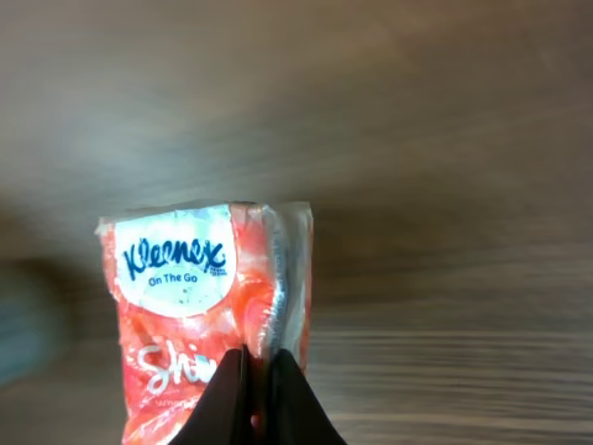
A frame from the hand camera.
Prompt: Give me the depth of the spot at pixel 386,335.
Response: 5.9 inches

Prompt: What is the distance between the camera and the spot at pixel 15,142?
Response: 8.4 inches

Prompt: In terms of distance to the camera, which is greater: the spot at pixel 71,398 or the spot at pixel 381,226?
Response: The spot at pixel 71,398

